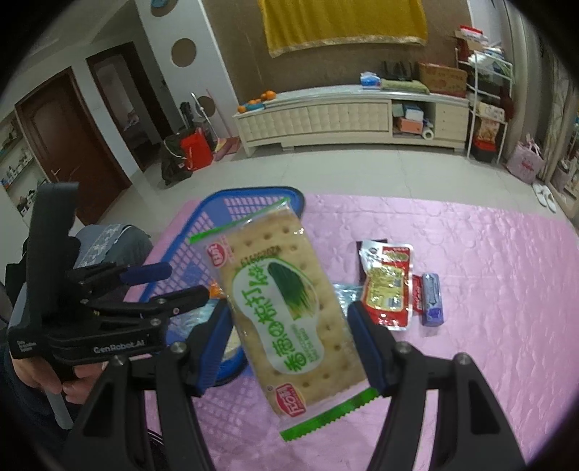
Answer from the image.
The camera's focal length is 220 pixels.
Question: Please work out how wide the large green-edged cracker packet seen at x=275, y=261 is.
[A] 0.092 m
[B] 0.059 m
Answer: [B]

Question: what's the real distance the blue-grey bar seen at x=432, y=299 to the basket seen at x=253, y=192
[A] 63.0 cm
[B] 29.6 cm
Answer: [B]

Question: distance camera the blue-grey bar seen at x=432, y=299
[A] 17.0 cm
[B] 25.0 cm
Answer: [B]

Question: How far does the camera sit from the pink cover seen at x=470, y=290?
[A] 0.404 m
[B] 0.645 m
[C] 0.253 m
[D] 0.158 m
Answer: [C]

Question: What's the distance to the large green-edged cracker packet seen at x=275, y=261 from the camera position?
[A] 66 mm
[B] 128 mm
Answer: [B]

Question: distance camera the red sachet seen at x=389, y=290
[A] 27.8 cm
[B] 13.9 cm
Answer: [A]

